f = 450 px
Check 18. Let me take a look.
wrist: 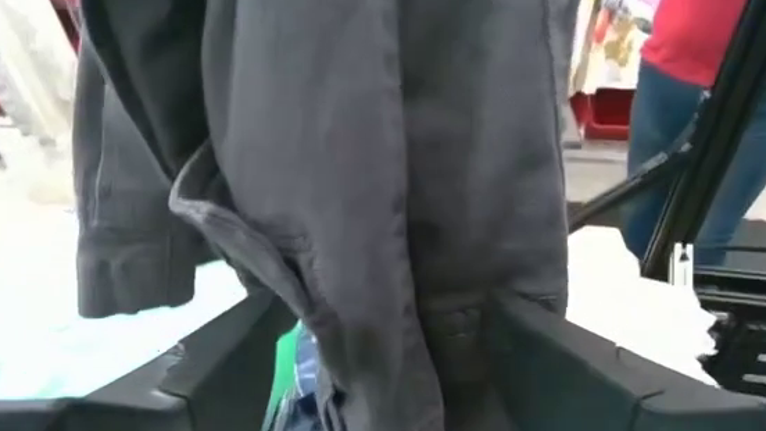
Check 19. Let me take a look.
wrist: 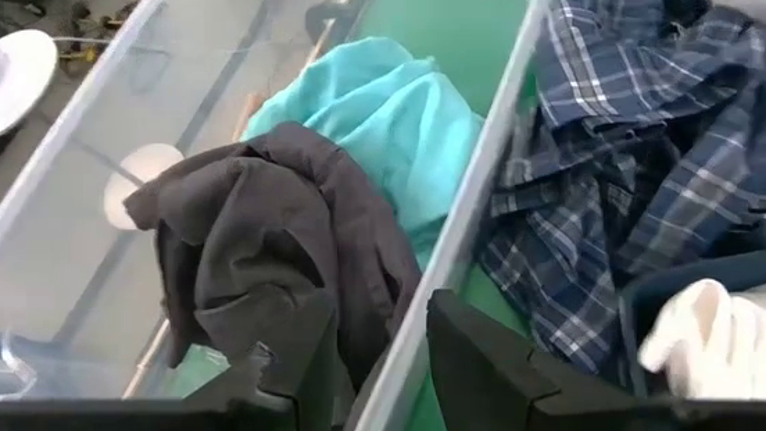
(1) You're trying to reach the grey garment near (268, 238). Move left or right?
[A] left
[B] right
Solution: A
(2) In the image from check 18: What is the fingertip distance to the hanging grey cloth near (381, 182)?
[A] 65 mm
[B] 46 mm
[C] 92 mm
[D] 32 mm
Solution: D
